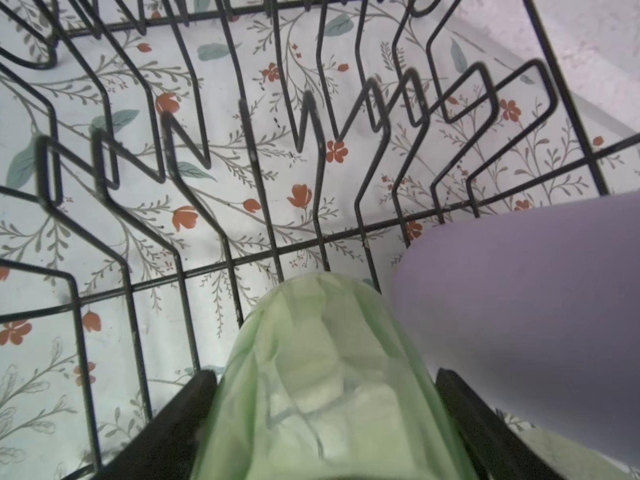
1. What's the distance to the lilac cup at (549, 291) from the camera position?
7.2 centimeters.
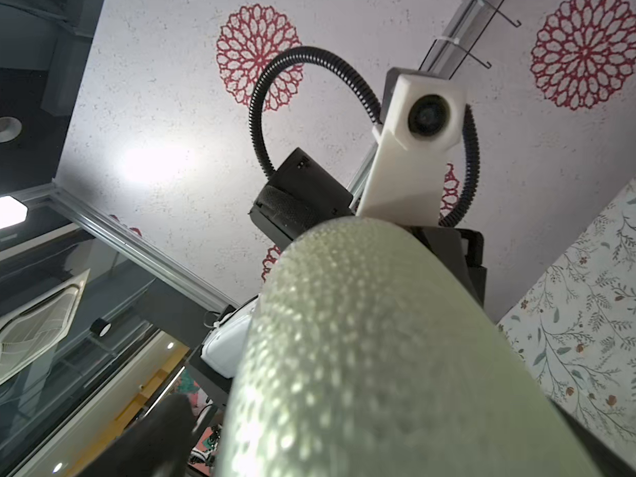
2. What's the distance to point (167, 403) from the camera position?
9.4 centimeters.
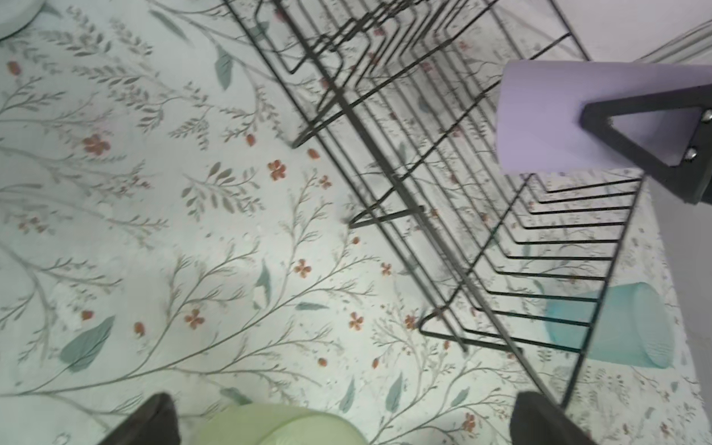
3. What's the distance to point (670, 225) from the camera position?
72.7 centimeters.
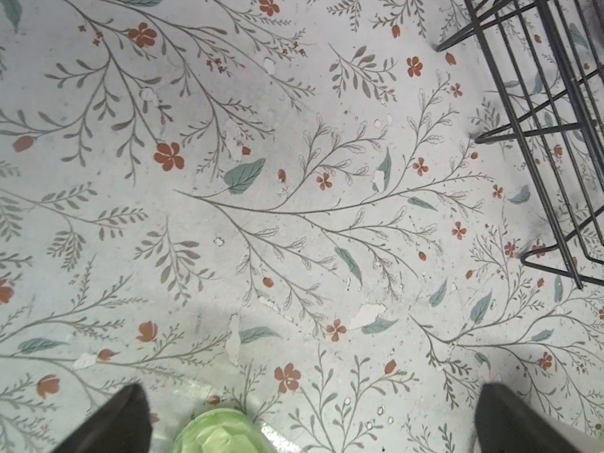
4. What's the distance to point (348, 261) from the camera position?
28.3 centimeters.
